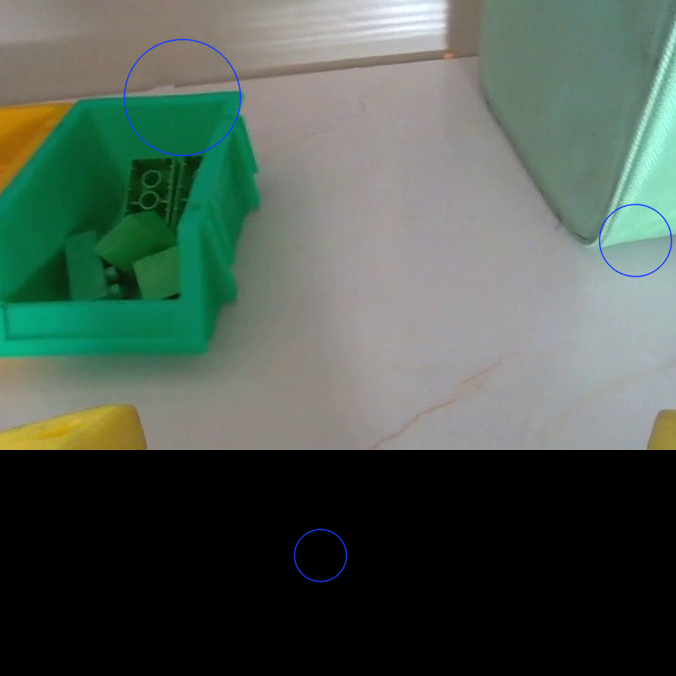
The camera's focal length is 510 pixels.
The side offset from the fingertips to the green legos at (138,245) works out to 15 centimeters to the left.
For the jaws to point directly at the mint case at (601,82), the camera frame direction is up.
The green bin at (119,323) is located 22 centimeters from the end effector's fingertips.
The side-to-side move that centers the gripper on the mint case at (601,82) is 12 centimeters to the right.
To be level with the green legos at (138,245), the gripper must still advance 20 centimeters.
